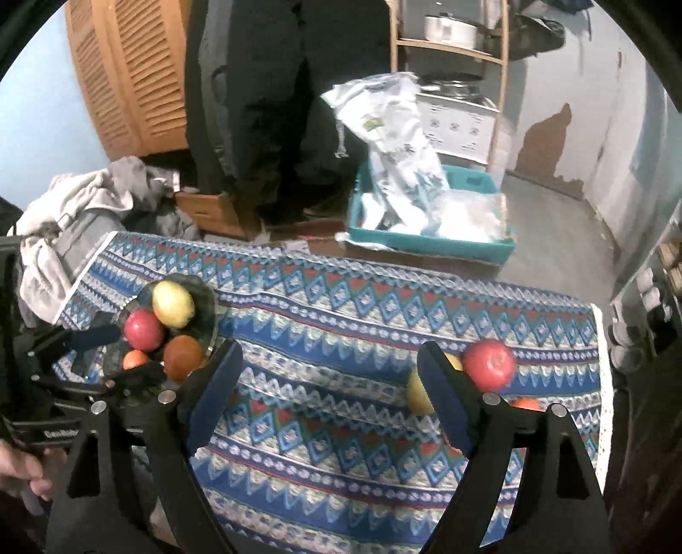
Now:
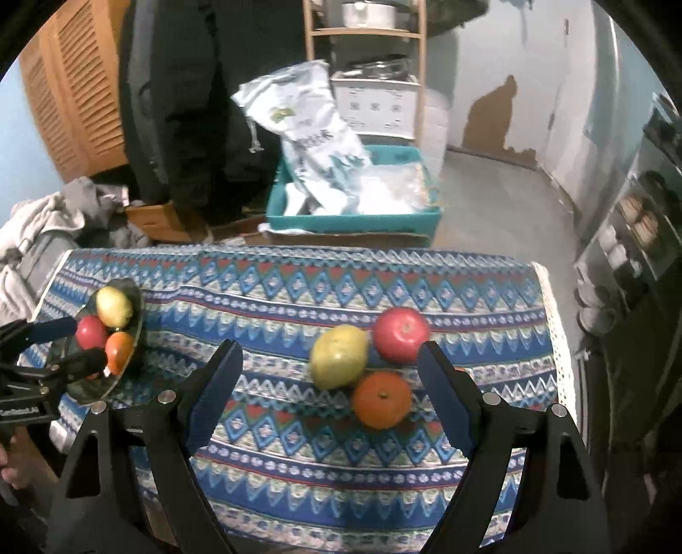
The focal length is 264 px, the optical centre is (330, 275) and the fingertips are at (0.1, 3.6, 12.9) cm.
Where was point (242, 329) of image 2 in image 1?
[331, 347]
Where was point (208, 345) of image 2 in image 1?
[292, 361]
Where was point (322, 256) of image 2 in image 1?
[415, 279]
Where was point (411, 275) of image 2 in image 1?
[495, 307]
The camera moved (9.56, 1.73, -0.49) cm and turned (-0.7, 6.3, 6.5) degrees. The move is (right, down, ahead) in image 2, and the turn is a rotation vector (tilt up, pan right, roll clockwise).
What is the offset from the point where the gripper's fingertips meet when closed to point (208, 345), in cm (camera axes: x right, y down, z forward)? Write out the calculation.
Match in image 1: (292, 361)
Lens distortion: too large to triangulate
Estimated depth ~ 32.5 cm
Right of the camera ~ -16.6 cm
Down from the camera ~ 9.5 cm
Offset = (right, down, depth) - fingertips = (-16.6, 9.5, 32.5) - (0.1, 3.6, 12.9) = (-16.7, 5.9, 19.6) cm
Between the fingers? no
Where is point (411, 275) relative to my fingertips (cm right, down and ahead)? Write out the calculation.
Match in image 1: (495, 307)
Lens distortion: too large to triangulate
Estimated depth ~ 36.8 cm
Right of the camera ~ 11.7 cm
Down from the camera ~ -0.1 cm
Offset = (right, down, depth) - fingertips = (11.7, -0.1, 36.8) - (0.1, 3.6, 12.9) = (11.6, -3.7, 23.9) cm
Between the fingers? no
